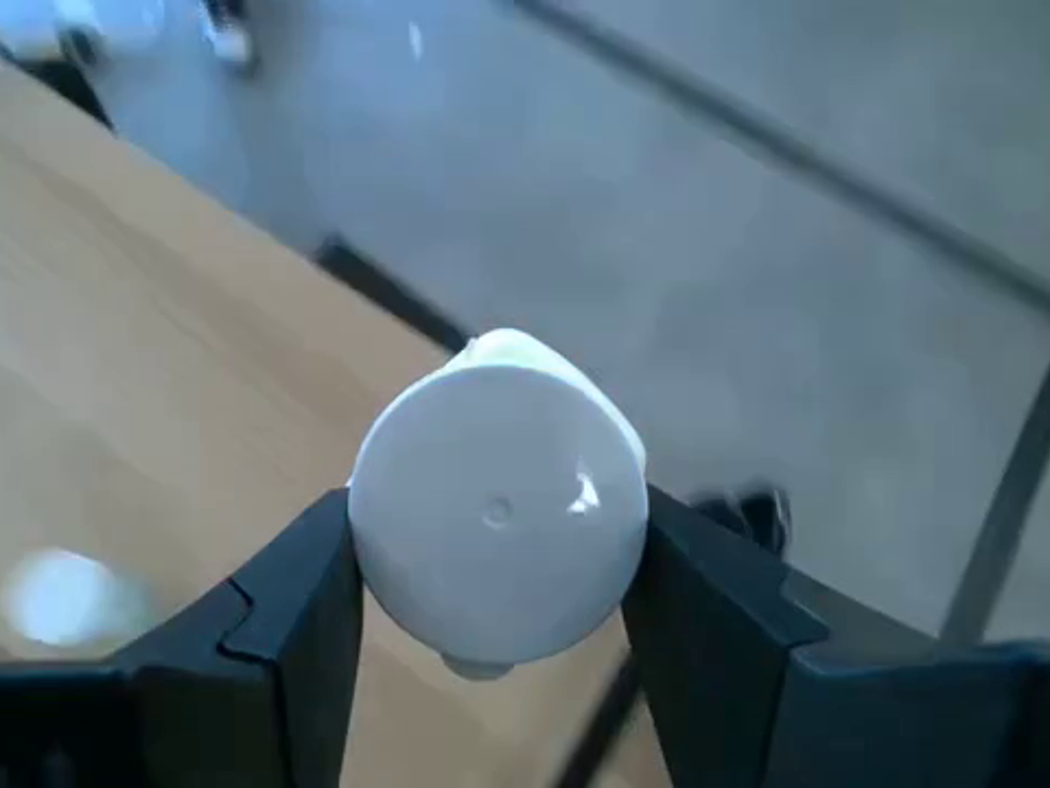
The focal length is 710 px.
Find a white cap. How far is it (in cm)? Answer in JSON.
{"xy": [499, 489], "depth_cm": 8.9}
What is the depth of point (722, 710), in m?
0.071
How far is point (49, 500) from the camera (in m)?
0.272
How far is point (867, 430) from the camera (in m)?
1.363
